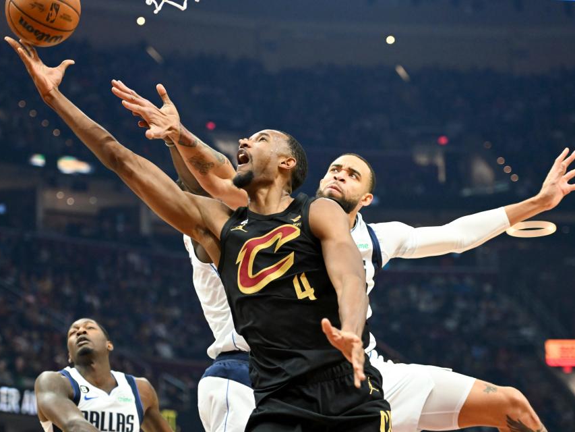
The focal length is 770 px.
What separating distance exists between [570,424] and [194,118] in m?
13.4

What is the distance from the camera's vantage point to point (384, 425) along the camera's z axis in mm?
2994

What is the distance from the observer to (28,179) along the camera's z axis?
21.3 m

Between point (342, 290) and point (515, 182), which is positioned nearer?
point (342, 290)

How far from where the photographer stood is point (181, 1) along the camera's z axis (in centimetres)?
2175

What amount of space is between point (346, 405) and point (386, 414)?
188 millimetres

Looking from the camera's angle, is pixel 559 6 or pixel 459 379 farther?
pixel 559 6

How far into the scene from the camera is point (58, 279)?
19.5m

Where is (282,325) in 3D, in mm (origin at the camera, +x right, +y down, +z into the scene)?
(-21, 428, 3043)

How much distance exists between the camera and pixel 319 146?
23901mm

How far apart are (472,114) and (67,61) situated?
22091mm

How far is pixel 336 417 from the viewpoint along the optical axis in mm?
2917

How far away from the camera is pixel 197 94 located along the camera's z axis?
24141mm

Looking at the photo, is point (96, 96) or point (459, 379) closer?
point (459, 379)

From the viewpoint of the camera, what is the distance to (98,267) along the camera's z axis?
20.4m

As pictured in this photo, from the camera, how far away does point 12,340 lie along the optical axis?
17129 mm

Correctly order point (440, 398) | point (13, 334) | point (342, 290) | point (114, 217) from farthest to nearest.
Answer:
point (114, 217), point (13, 334), point (440, 398), point (342, 290)

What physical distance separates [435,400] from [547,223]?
1.55 metres

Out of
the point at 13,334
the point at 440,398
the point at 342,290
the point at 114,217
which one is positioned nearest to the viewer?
the point at 342,290

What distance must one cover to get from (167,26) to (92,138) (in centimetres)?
2239

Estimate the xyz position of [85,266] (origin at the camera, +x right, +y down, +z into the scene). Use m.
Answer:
(-5.29, 1.31, 20.28)

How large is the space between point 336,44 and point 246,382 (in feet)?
74.2

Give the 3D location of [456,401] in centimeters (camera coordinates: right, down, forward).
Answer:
(96, 105, 438)
